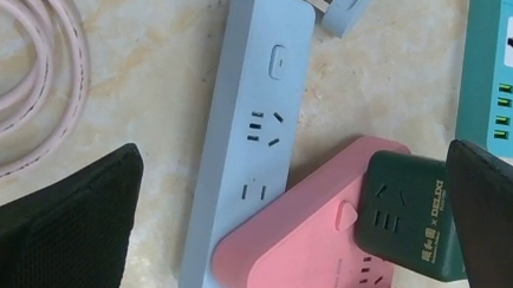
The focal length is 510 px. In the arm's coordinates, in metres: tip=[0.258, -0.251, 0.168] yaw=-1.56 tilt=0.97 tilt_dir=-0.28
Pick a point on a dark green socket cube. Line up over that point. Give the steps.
Dark green socket cube: pixel (404, 228)
Where the gripper would land: (192, 132)
Error right in the image: about 0.093 m
Error up in the image: about -0.048 m
Image right, in the arm's axes = (cos(yaw), sin(yaw)) = (cos(-1.56), sin(-1.56)) = (0.011, -1.000)
Image up, in the arm's axes = (-sin(yaw), cos(yaw)) = (1.000, 0.011)
Move = error right * image right + error up * image up = 0.093 * (0.011, -1.000) + (-0.048) * (1.000, 0.011) = (-0.047, -0.094) m
New position = tip + move = (0.258, -0.251) + (-0.047, -0.094) = (0.211, -0.345) m
Distance to move = sqrt((-0.047)^2 + (-0.094)^2) = 0.105 m
Lined up before the move (within 0.02 m)? 0.105 >= 0.02, so no
